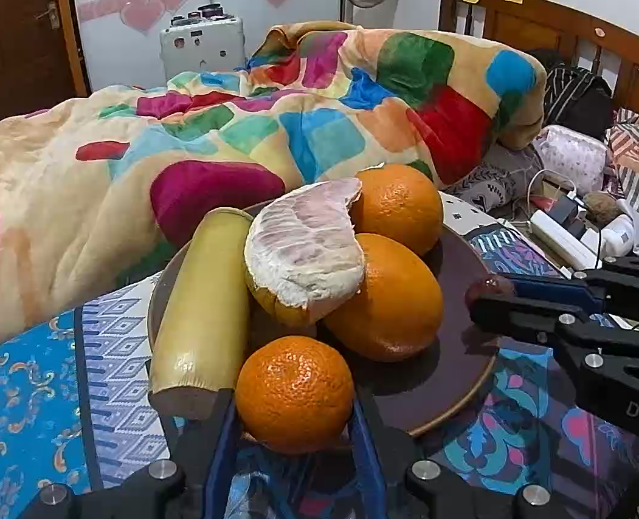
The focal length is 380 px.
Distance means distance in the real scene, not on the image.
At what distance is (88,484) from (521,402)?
221 millimetres

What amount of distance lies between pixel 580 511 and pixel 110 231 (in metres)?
0.443

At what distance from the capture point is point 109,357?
18.8 cm

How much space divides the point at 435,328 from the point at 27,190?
1.678ft

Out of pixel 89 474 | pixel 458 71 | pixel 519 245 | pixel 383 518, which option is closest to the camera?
pixel 383 518

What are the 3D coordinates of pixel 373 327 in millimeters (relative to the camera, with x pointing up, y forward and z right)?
(-27, 147, 22)

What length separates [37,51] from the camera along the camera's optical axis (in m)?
1.560

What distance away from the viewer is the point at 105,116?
0.630 metres

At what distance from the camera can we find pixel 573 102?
0.793 m

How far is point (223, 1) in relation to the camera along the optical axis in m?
1.560

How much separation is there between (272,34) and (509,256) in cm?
97.8

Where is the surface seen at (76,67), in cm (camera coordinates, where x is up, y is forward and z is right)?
(98.3, 136.1, -114.3)

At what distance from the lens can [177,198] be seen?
0.362m

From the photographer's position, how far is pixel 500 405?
0.534 feet

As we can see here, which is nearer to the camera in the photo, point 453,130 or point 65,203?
point 65,203

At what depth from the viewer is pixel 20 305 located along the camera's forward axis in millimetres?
313

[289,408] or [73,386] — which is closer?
[289,408]

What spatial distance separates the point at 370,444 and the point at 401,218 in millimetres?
136

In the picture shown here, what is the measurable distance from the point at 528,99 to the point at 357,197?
584mm

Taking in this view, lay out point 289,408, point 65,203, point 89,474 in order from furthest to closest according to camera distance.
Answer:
point 65,203 > point 89,474 > point 289,408

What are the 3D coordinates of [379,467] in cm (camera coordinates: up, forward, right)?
(-4.8, 7.7, 1.5)

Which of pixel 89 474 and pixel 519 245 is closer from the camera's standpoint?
pixel 89 474

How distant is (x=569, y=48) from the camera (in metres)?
0.928
